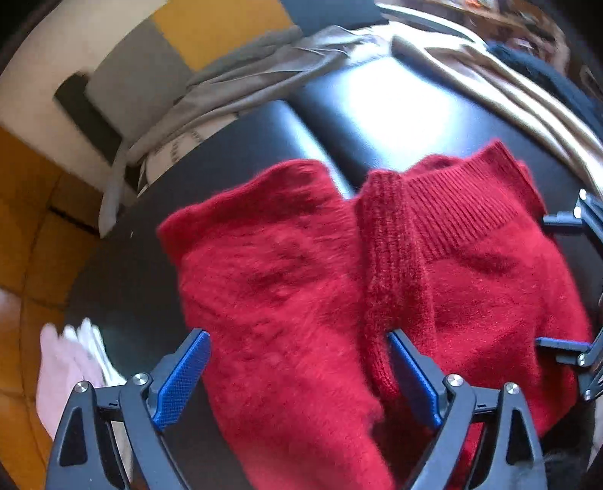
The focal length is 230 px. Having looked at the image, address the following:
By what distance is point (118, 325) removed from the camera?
1.066ft

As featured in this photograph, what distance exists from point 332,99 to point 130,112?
86.3cm

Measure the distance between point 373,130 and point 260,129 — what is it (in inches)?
6.93

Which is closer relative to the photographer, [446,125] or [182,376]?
[182,376]

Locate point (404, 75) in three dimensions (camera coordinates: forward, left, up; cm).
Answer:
(28.5, -17.1, 28.6)

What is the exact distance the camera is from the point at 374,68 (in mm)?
312

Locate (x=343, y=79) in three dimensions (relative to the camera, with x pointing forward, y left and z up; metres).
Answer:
(0.325, -0.073, 0.288)

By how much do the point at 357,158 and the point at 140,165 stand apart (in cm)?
83.6

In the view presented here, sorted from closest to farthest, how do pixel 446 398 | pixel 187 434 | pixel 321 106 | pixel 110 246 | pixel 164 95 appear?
pixel 446 398
pixel 187 434
pixel 321 106
pixel 110 246
pixel 164 95

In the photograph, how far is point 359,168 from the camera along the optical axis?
25.0 cm

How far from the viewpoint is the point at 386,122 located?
0.856 ft

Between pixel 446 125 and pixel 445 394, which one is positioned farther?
pixel 446 125

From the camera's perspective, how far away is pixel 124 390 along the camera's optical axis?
5.3cm

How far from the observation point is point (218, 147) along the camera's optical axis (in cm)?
36.2

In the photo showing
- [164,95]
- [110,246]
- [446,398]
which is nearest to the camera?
[446,398]

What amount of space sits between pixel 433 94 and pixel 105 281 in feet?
2.386

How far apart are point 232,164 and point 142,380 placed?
0.321m

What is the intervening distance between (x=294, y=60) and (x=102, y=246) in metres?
0.760

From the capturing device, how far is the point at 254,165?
1.011ft

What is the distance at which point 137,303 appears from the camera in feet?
1.029

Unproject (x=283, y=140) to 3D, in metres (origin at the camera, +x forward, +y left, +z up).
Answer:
(0.307, 0.024, 0.148)

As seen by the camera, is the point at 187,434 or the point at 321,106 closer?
the point at 187,434

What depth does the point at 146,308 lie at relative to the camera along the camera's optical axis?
0.984ft
